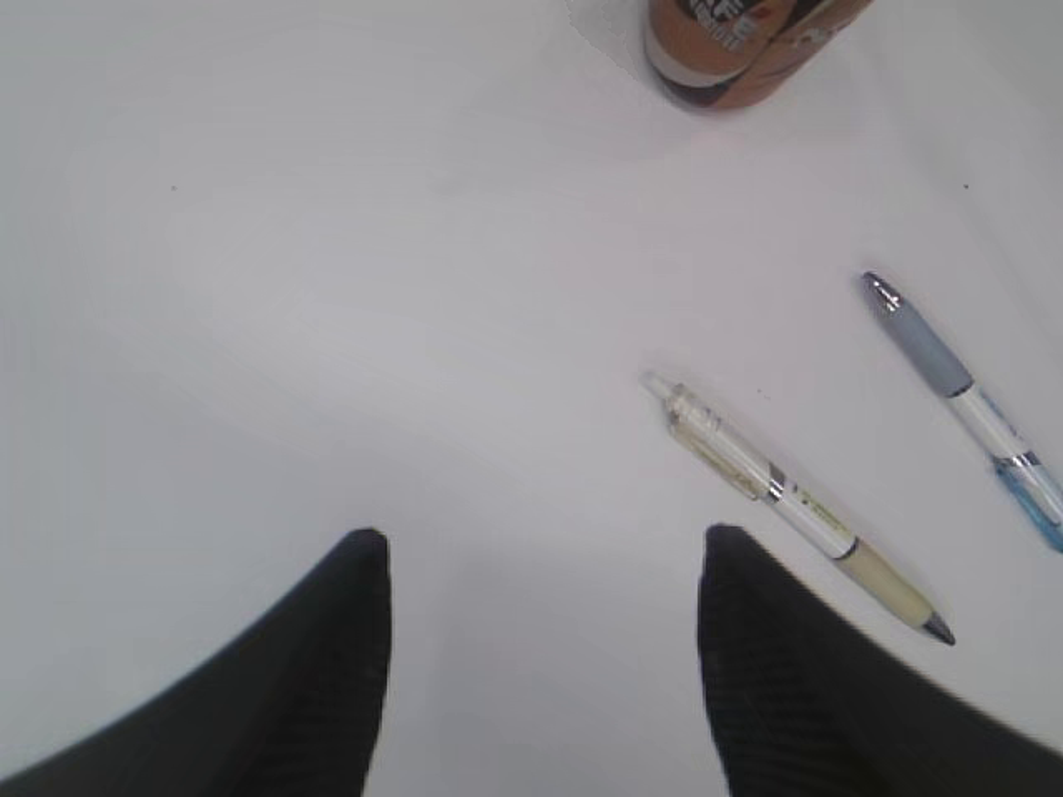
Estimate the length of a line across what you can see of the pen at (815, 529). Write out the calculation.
Actual size ≈ 14.8 cm
Edge pixels: (642, 380), (951, 645)
Size in the image = sqrt((951 - 642)^2 + (645 - 380)^2) = 407 px
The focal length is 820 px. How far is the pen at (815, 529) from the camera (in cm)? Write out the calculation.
Distance = focal length * actual size / size in the image = 820 * 14.8 / 407 = 29.8 cm
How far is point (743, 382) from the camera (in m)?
0.298
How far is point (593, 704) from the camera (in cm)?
28.1
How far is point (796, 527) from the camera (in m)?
0.294
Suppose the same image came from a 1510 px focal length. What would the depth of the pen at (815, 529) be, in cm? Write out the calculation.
Distance = focal length * actual size / size in the image = 1510 * 14.8 / 407 = 54.9 cm
